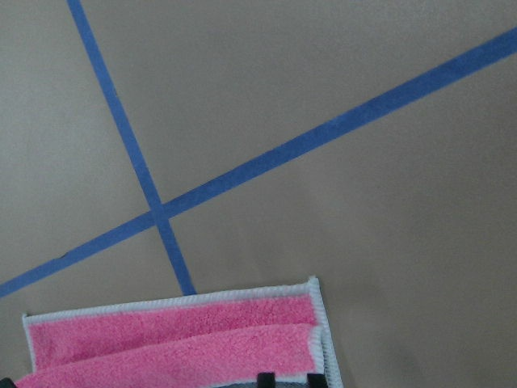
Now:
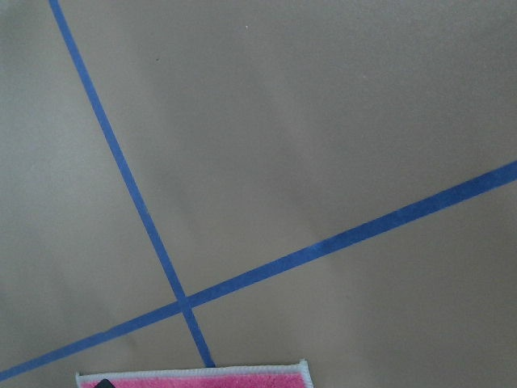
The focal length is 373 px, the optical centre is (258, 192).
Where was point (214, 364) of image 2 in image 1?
[194, 291]
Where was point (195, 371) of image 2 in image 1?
[169, 301]
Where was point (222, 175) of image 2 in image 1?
[215, 38]
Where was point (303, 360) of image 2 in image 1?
[313, 278]
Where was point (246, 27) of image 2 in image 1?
out of view
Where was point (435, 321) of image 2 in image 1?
[499, 211]
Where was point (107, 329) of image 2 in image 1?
[63, 254]
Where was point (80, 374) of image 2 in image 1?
[27, 314]
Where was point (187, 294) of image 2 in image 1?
[163, 201]
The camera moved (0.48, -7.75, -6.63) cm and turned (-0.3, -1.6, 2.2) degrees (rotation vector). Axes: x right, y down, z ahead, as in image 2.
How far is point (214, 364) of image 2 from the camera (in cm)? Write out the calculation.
Match in image 1: (194, 291)
Lens distortion: small
Corrected for the turn = (194, 291) rotated by (0.3, 1.6, -2.2) degrees = (209, 291)
Disparity in y = 291 − 364 = -73 px
Pixels from centre = 291 − 192 = 99 px
Depth = (focal length × move down − pixels from centre × move ahead) ÷ disparity = (373 × (-7.75) − 99 × (-6.63)) ÷ (-73) = (-2890.75 − (-656.37)) ÷ (-73) = -2234.38 ÷ (-73) = 30.6 cm
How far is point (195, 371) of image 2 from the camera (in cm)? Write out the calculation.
Match in image 1: (169, 301)
Lens distortion: small
Corrected for the turn = (169, 301) rotated by (0.3, 1.6, -2.2) degrees = (184, 301)
Disparity in y = 301 − 371 = -70 px
Pixels from centre = 301 − 192 = 109 px
Depth = (focal length × move down − pixels from centre × move ahead) ÷ disparity = (373 × (-7.75) − 109 × (-6.63)) ÷ (-70) = (-2890.75 − (-722.67)) ÷ (-70) = -2168.08 ÷ (-70) = 31.0 cm
